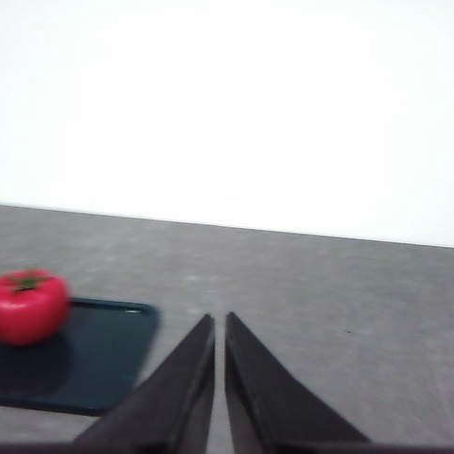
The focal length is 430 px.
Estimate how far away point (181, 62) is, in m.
0.670
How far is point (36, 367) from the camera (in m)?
0.410
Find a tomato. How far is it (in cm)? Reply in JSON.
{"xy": [24, 305], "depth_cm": 40.7}
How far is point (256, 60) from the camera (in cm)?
66.1
